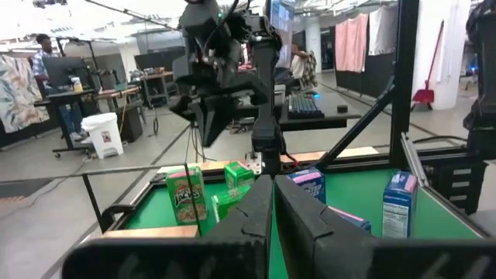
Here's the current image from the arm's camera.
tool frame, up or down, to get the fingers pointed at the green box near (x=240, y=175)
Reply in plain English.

Go down.

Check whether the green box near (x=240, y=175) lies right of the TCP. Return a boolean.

false

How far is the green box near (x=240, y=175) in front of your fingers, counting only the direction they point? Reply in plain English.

Close to 14.3 inches.

